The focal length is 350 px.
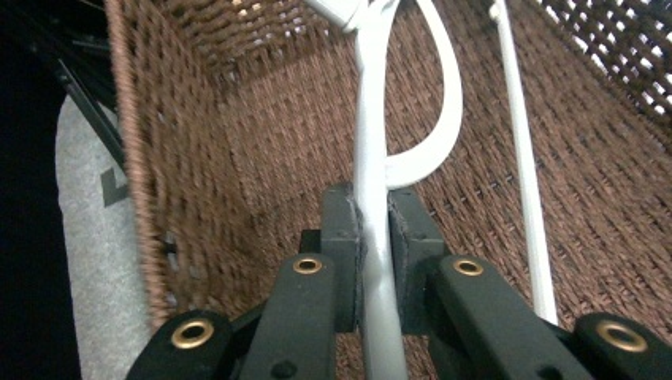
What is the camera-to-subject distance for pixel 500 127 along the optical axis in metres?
0.23

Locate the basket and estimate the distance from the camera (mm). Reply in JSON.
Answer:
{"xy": [262, 151], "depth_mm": 252}

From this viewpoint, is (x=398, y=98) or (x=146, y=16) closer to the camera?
(x=146, y=16)

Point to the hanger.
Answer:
(373, 159)

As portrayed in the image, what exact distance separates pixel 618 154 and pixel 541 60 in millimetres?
81

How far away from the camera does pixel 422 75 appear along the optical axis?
0.25 m

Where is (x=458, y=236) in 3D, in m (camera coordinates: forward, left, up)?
(0.210, -0.075, -0.028)

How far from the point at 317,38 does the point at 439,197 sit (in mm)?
164

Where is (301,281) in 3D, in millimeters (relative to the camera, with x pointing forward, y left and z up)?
(67, 7, -18)

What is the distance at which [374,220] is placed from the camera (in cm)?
9.1

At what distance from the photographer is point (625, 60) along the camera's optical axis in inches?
8.25

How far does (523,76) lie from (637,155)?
0.276 feet

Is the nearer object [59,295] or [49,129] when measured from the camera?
[59,295]

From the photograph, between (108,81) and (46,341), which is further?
(108,81)

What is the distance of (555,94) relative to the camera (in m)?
0.23

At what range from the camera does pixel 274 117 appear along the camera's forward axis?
26.1cm

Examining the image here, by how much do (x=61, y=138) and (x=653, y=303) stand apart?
1374mm

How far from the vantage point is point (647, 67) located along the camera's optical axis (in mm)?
199

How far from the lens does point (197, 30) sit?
249 mm
